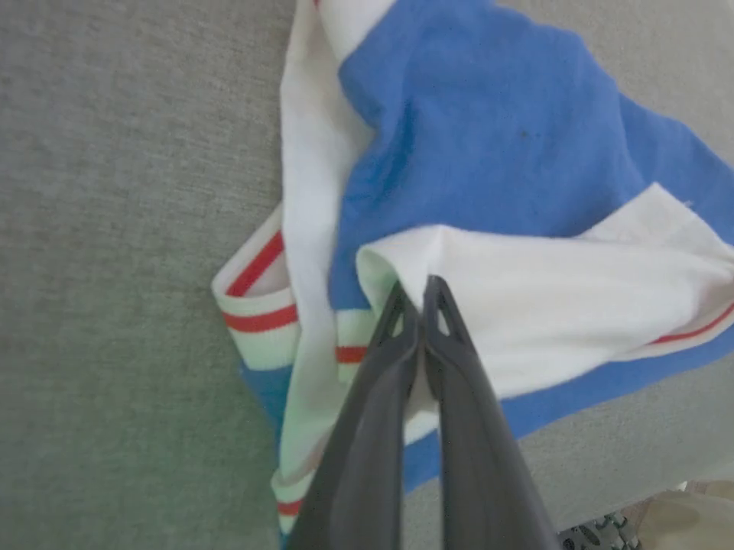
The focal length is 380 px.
[request] Is point column 449, row 96 in excess of 260 mm from the lens?
[reply] No
[request] Looking at this photo, what's the depth of point column 119, row 426?
[reply] Roughly 94 mm
[request] Tell me how far into the scene point column 150, row 425 sits, measured from the camera.
[reply] Roughly 96 mm
[request] Give me the depth of point column 132, row 425.
[reply] Roughly 95 mm
[request] i need the depth for point column 714, row 364
[reply] Roughly 216 mm
[request] distance point column 132, row 425 and point column 119, row 426
[reply] Roughly 3 mm
[request] Depth to point column 387, row 52, please.
[reply] Roughly 102 mm
